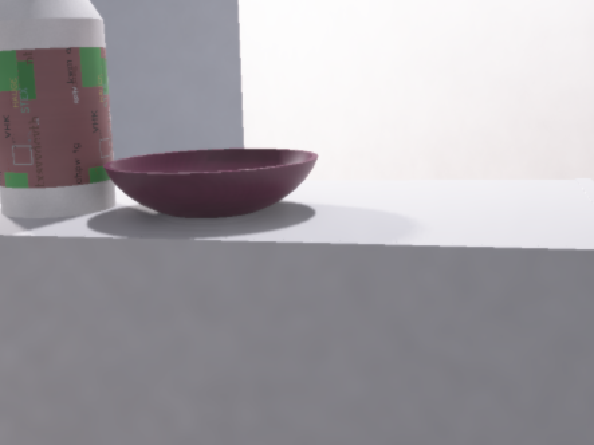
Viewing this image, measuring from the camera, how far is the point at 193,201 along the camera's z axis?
13.63 inches

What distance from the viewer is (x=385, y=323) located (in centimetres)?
31.1

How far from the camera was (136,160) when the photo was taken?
1.344ft

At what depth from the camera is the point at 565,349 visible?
0.298m

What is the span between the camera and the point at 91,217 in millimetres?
378

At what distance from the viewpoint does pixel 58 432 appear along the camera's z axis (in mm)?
355
